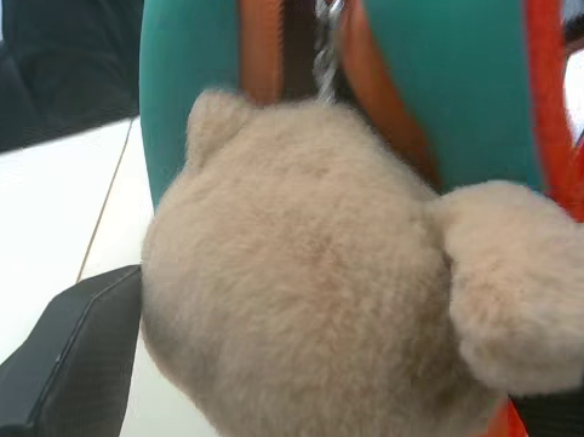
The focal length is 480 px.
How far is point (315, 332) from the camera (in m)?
0.066
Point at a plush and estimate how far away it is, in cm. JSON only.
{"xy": [341, 340], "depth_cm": 6.5}
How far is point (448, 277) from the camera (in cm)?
6.7
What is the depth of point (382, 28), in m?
0.084
